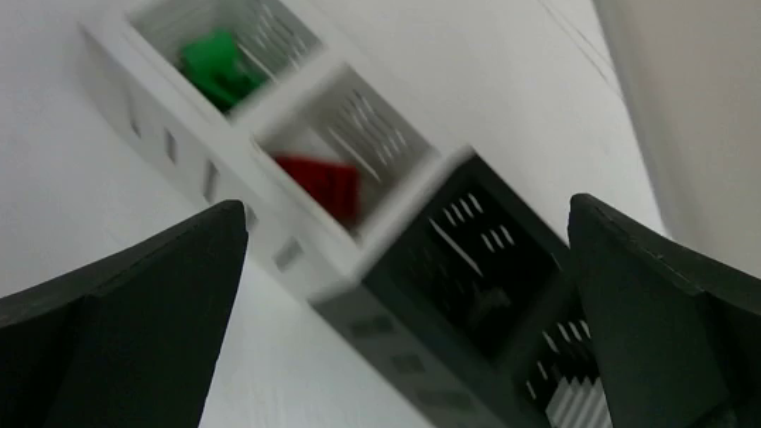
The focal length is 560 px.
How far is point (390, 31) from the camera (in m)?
0.506
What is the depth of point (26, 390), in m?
0.069
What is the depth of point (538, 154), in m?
0.525
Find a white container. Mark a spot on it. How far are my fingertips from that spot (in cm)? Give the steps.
Where the fingertips would meet: at (406, 210), depth ≈ 14.9 cm
White container: at (292, 36), depth ≈ 34.1 cm
Forward = object depth - fingertip depth = 34.1 - 14.9 = 19.2 cm
Right of the fingertips ≈ -7.6 cm
Down from the fingertips ≈ -8.2 cm
Total distance = √(forward² + right² + down²) = √(19.2² + (-7.6)² + (-8.2)²) = 22.2 cm
